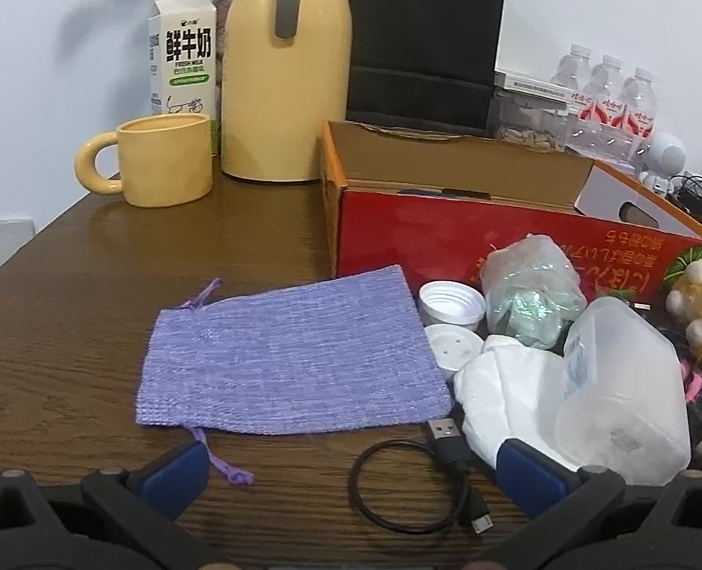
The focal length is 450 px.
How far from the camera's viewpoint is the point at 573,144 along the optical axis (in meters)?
0.625

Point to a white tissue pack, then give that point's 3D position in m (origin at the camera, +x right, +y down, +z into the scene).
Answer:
[501,387], at (0.070, 0.047, 0.199)

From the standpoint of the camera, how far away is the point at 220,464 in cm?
16.4

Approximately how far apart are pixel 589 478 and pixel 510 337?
0.149 metres

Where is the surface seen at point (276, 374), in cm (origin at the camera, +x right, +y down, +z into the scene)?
(-3.5, 4.2, 20.9)

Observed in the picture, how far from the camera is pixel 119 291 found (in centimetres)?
27.4

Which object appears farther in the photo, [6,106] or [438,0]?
[6,106]

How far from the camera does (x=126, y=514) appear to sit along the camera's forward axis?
69 mm

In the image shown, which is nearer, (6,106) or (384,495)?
(384,495)

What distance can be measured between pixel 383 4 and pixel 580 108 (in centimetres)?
33.6

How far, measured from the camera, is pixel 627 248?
0.278m

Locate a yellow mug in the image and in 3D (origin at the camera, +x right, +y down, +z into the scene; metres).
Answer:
(162,160), at (-0.171, -0.117, 0.379)

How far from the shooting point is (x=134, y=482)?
0.091m

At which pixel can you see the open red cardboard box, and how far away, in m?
(477, 229), 0.262 m

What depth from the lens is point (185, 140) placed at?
383 millimetres

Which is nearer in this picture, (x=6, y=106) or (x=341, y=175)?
(x=341, y=175)

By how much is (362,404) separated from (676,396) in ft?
0.498

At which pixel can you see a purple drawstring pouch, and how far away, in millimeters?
[289,362], 216 millimeters

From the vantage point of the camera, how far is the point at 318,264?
32.1cm

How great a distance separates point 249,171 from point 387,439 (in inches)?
14.09

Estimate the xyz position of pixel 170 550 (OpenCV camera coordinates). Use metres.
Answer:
(-0.030, 0.042, 0.060)

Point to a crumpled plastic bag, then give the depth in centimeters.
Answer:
(532, 296), 22.4 centimeters
